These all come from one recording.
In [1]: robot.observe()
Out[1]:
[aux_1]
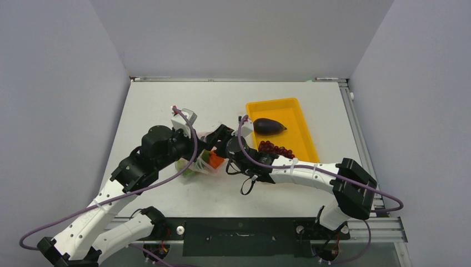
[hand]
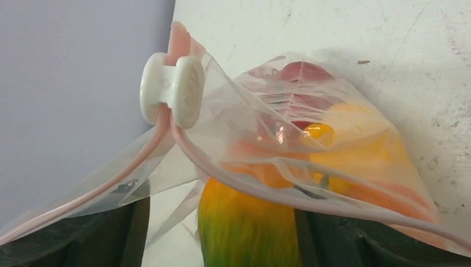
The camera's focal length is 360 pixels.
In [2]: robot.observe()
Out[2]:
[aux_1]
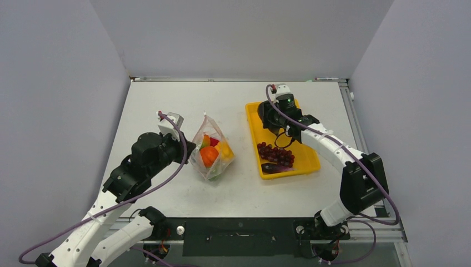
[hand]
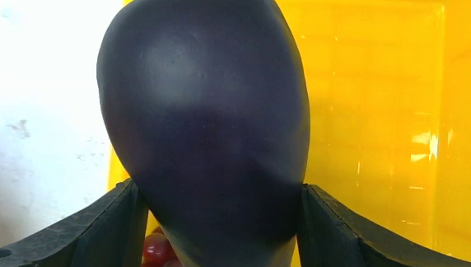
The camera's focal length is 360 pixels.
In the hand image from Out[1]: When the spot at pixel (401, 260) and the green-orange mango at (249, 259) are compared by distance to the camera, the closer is the spot at pixel (401, 260).
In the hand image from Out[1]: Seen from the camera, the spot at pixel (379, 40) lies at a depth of 32.4 cm.
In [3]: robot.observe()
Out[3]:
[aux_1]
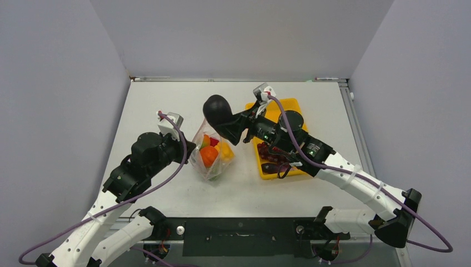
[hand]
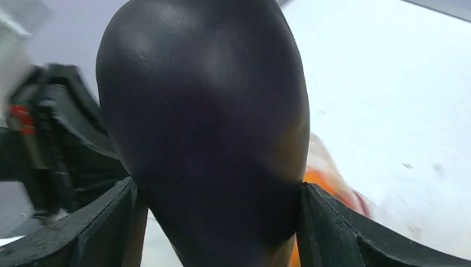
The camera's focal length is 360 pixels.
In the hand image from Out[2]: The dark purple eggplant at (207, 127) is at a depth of 10.1 cm.
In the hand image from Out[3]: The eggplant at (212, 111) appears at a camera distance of 10.3 cm.
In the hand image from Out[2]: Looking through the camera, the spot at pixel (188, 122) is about 10.0 cm away.
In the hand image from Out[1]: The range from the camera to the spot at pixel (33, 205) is 52.9 cm.
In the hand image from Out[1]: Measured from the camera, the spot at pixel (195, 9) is 59.1 cm away.
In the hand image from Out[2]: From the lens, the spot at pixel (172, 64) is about 9.6 cm away.
